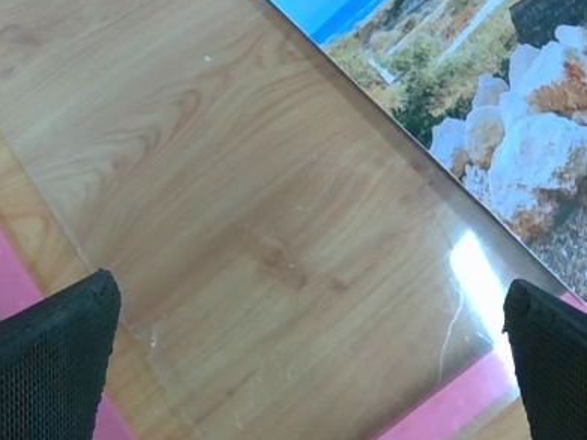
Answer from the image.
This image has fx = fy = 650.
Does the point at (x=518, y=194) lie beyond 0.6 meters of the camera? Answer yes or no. No
